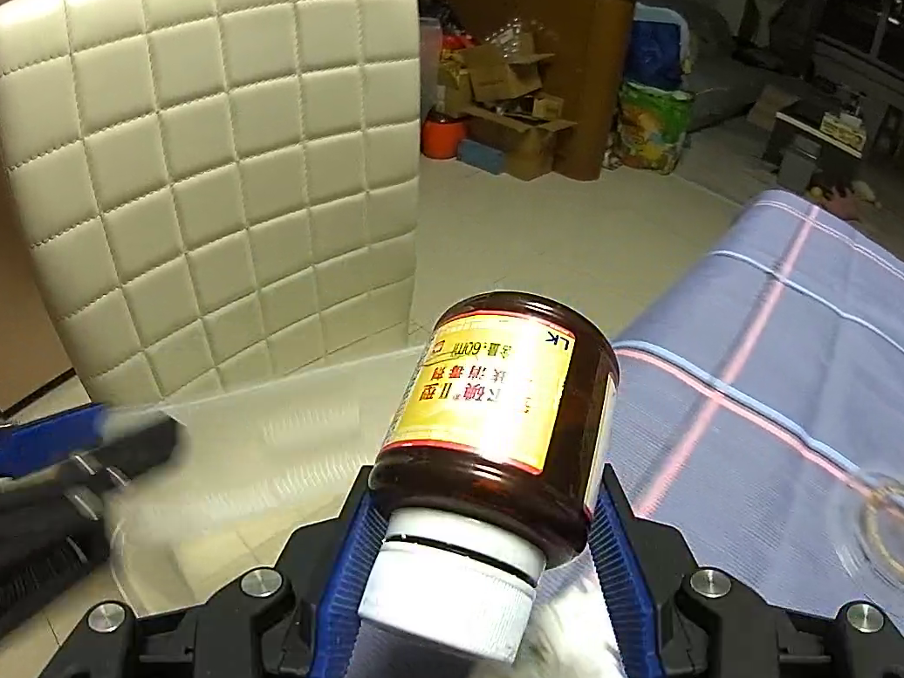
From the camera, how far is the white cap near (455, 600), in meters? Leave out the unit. 0.079
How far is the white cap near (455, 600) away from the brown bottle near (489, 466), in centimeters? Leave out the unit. 2.3
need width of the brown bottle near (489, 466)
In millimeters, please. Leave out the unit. 40
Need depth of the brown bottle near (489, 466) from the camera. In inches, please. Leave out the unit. 3.4
